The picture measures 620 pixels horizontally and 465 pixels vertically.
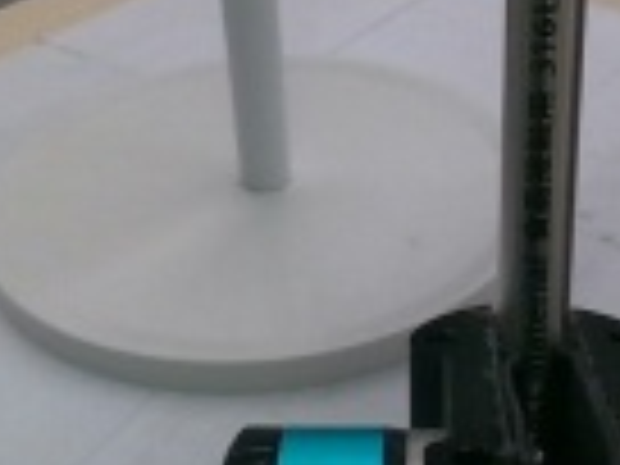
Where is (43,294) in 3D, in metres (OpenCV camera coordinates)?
(-0.086, 0.021, 0.337)

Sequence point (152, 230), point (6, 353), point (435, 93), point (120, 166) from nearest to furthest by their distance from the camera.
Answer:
point (6, 353) → point (152, 230) → point (120, 166) → point (435, 93)

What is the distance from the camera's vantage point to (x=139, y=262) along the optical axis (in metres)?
0.348

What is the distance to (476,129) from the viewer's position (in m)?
0.410

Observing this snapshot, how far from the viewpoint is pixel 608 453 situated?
7.8 centimetres

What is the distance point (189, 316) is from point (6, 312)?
0.226ft

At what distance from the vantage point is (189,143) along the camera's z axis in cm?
41.2

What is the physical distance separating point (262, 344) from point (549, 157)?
0.722 feet

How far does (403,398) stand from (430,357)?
20.7 centimetres

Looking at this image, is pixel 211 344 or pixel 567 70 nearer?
pixel 567 70

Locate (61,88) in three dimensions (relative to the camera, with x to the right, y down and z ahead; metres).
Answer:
(-0.112, -0.064, 0.483)

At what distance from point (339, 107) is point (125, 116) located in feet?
0.293

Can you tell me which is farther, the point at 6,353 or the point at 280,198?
the point at 280,198

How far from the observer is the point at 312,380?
0.306 meters

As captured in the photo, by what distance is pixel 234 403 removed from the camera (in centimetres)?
30.4

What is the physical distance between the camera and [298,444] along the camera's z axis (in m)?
0.084

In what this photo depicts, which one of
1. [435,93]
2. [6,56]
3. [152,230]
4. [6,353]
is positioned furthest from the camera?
[6,56]

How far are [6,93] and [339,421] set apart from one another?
26.6 centimetres

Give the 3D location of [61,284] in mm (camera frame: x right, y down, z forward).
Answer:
(-81, 18, 340)

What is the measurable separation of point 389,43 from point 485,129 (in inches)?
4.51

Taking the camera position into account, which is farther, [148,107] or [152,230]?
[148,107]

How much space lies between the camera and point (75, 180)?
395mm

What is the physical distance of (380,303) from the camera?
32.2 cm
